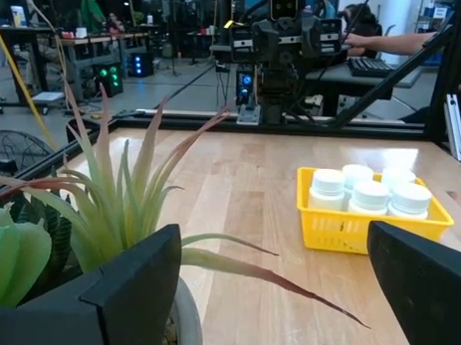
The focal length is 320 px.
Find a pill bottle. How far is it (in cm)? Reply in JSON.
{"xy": [327, 186], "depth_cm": 35.4}
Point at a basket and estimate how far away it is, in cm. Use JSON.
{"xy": [334, 229], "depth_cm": 34.2}
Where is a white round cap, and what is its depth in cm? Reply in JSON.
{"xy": [357, 173], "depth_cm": 37.0}
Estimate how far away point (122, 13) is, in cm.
396.9
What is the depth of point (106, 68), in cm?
391.3
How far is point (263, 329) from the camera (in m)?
0.256
